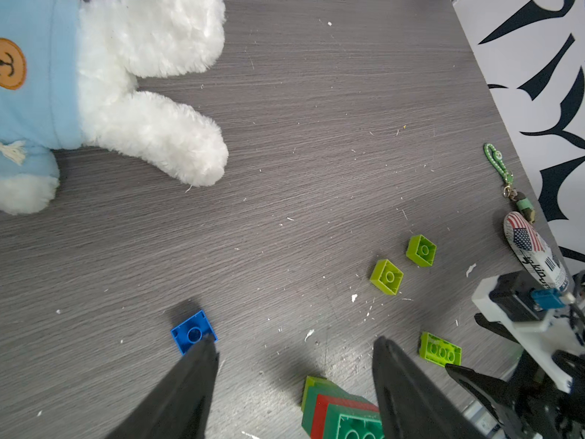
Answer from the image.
Question: When the wrist drifts left in the image from above the small green brick near (420, 248), is it going away from or toward the blue brick near (195, 327)?
Answer: Toward.

Question: Which of the blue brick near (195, 327) or the small green brick near (420, 248) would a right-to-left scan of the image pass over first?
Answer: The small green brick.

Question: To bring the camera into contact with one of the small green brick near (420, 248) or the blue brick near (195, 327), which needs less travel?
Answer: The blue brick.

